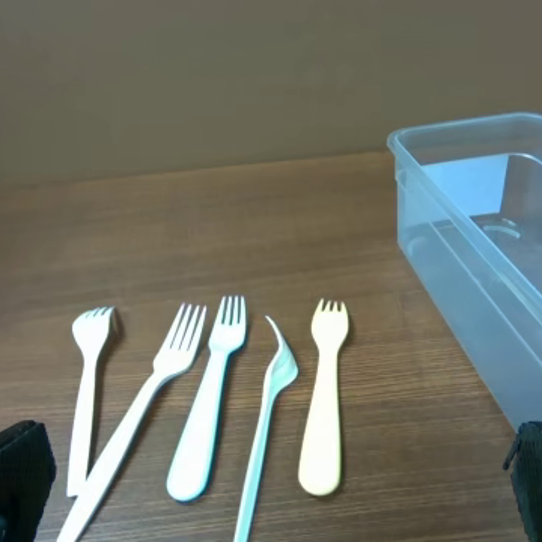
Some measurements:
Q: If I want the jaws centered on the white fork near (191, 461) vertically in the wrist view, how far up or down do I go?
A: 14.3 cm down.
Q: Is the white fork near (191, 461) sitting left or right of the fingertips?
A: Left.
